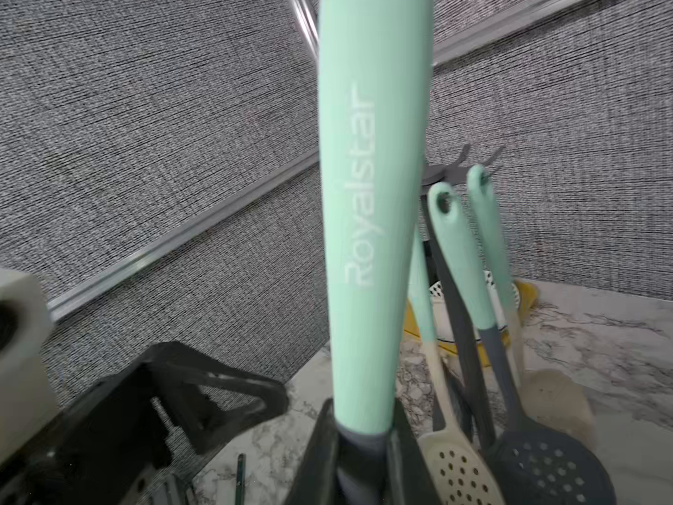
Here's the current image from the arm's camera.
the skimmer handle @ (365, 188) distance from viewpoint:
1.9 inches
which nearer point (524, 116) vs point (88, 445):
point (88, 445)
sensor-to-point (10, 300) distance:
5.0 inches
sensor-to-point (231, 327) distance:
29.3 inches
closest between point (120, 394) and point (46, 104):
point (120, 394)
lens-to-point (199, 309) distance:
27.7 inches
